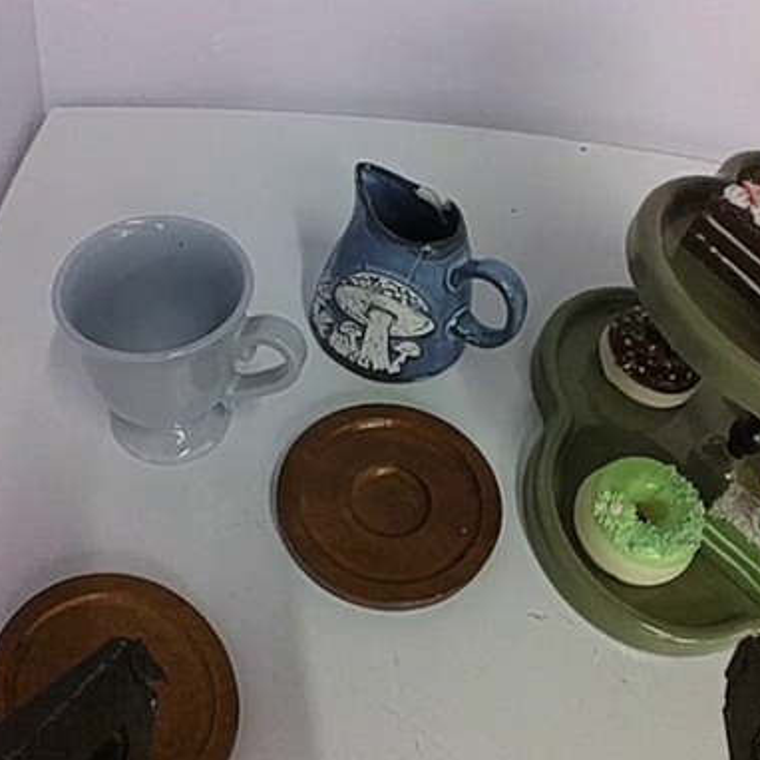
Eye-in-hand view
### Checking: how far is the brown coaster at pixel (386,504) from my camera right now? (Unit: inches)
12.6 inches

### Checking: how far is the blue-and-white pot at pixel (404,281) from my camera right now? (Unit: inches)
13.4 inches

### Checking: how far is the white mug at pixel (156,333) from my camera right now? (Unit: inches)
12.3 inches

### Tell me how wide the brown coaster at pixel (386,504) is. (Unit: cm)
10.9 centimetres

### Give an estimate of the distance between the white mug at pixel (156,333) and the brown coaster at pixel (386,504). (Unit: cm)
14.1 centimetres

